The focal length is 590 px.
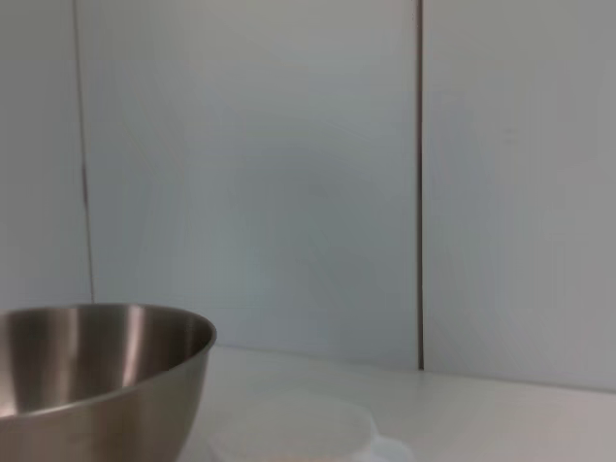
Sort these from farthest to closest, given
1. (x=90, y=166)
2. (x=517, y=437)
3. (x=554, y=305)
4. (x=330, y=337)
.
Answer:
(x=90, y=166) > (x=330, y=337) > (x=554, y=305) > (x=517, y=437)

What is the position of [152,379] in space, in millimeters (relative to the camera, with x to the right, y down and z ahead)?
(-71, 68, 272)

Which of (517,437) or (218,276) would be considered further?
(218,276)

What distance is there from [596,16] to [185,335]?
14.85 inches

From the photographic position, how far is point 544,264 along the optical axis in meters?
0.480

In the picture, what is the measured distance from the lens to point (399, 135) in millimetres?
513

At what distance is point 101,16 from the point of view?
648 millimetres

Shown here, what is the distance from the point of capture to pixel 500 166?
0.482m

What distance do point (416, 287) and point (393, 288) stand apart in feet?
0.071

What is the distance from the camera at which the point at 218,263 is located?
0.618 meters

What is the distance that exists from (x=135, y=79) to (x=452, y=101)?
34.4 cm

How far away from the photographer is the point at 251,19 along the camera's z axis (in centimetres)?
56.3

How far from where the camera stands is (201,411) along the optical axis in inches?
18.44

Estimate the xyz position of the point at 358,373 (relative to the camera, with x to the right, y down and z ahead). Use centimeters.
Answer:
(4.6, 13.1, 54.1)

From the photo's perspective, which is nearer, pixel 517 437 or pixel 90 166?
pixel 517 437

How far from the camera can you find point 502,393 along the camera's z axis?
1.590ft

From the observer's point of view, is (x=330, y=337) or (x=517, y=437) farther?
(x=330, y=337)

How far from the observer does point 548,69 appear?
45.8 centimetres

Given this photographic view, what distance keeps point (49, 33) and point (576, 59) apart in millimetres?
554

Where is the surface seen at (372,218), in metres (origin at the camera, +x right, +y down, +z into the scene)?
(0.059, -0.011, 0.535)

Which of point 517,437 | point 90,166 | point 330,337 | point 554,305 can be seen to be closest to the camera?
point 517,437

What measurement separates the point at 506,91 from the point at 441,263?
0.499 ft

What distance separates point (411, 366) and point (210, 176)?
27.5 centimetres
